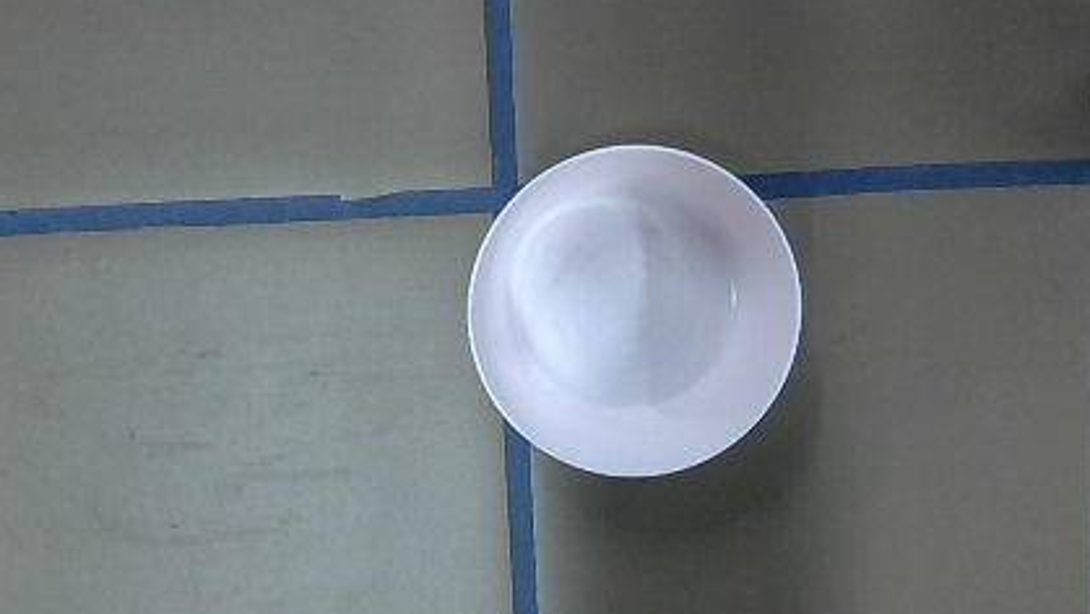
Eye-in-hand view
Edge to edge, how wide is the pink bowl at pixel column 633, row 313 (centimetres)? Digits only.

12.2

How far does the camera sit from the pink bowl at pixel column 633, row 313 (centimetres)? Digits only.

47.5

